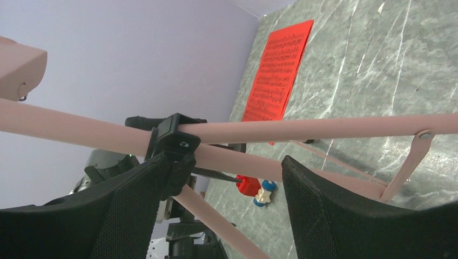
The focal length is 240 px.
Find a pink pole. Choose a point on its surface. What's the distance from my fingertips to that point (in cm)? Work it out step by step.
Where the fingertips would meet: pixel (224, 157), depth ≈ 14.9 cm
Pink pole: pixel (366, 127), depth ≈ 15.0 cm
Ahead = object depth − fingertip depth = 15.0 − 14.9 = 0.1 cm
Right of the fingertips ≈ 9.1 cm
Down from the fingertips ≈ -2.0 cm
Total distance = √(ahead² + right² + down²) = √(0.1² + 9.1² + (-2.0)²) = 9.3 cm
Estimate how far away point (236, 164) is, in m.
0.191
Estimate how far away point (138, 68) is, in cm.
76.8
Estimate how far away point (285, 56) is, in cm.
59.9
